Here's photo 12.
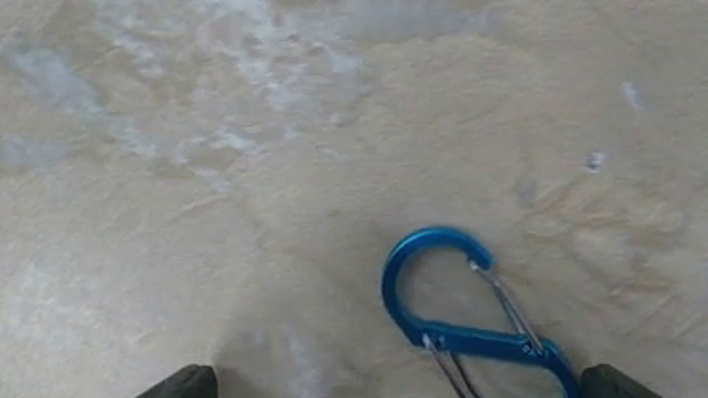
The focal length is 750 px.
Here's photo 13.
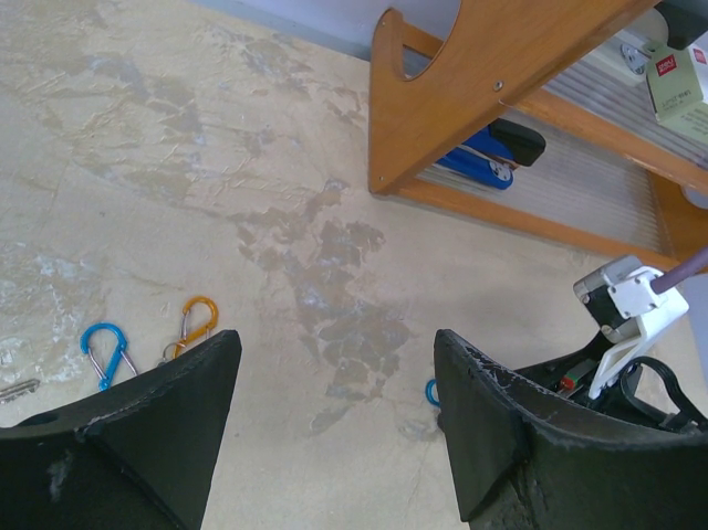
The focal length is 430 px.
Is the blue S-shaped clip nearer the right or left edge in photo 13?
left

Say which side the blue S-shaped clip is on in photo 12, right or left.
right

